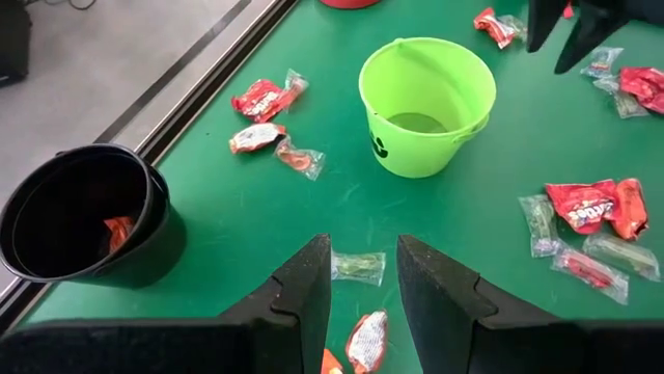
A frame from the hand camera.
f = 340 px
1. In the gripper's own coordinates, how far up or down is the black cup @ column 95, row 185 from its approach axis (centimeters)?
Move 7 centimeters down.
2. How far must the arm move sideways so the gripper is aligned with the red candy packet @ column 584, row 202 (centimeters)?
Maybe 29 centimeters to the right.
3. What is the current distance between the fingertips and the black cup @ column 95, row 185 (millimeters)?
411 millimeters from the fingertips.
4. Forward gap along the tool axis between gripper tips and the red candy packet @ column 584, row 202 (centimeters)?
Around 27 centimeters to go.
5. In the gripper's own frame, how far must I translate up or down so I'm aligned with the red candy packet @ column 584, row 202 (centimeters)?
It's 9 centimeters down in the gripper's frame.
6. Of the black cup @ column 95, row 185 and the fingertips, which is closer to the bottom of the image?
The fingertips are nearer the bottom of the image than the black cup @ column 95, row 185.
